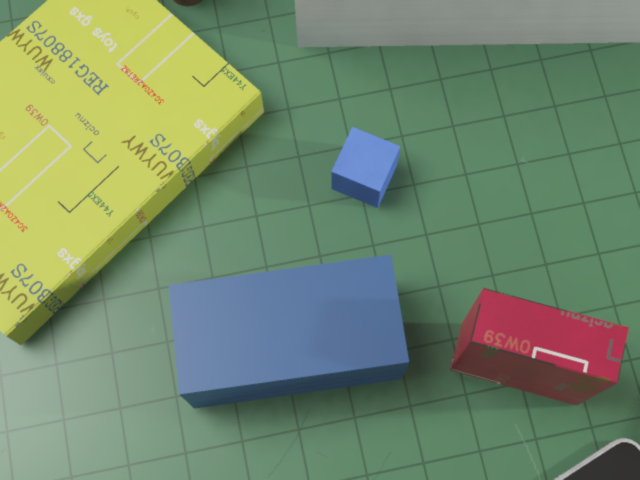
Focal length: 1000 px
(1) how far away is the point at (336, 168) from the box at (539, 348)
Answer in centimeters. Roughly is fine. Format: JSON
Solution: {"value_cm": 16}
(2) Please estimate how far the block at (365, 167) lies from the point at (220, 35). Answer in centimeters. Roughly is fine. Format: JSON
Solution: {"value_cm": 14}
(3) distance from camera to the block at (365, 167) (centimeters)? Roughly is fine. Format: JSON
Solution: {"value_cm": 56}
